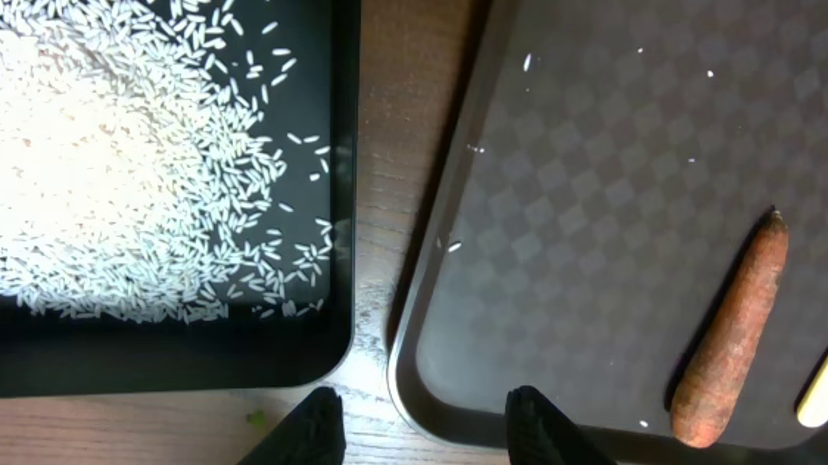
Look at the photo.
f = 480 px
Aligning the TCP with the black tray at x=19, y=353 requires a shift to the left.
Along the gripper's pointing direction, the black tray at x=19, y=353 lies ahead of the fingertips by 8.2 centimeters.
